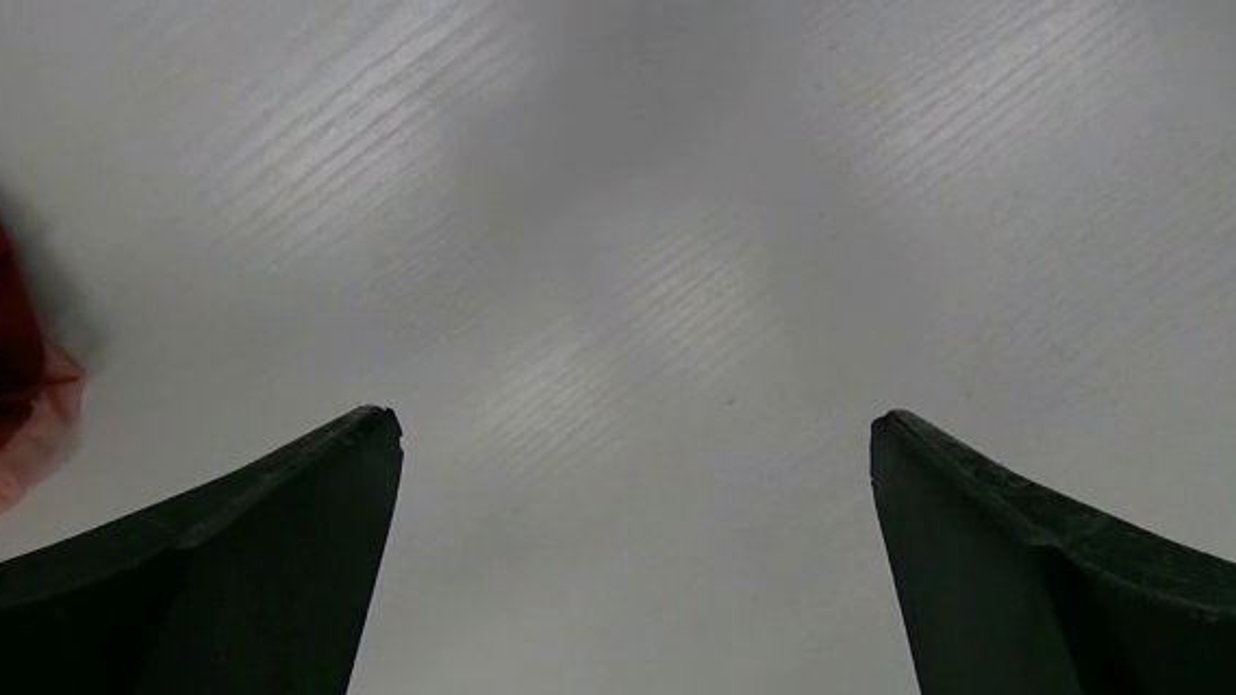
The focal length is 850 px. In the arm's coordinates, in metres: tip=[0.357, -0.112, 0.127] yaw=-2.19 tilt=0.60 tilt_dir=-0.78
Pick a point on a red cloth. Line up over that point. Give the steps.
Red cloth: at (22, 383)
Spot straight below the gripper: (608, 266)
Error right in the image: about -0.157 m
Error up in the image: about -0.020 m
Image right, in the arm's axes = (cos(yaw), sin(yaw)) = (cos(-2.19), sin(-2.19)) = (-0.580, -0.814)
Image up, in the arm's axes = (-sin(yaw), cos(yaw)) = (0.814, -0.580)
Move = error right * image right + error up * image up = -0.157 * (-0.580, -0.814) + (-0.020) * (0.814, -0.580) = (0.075, 0.139) m
New position = tip + move = (0.357, -0.112) + (0.075, 0.139) = (0.432, 0.027) m
Distance to move = sqrt(0.075^2 + 0.139^2) = 0.158 m
Lined up before moving (within 0.02 m)? 0.158 >= 0.02, so no
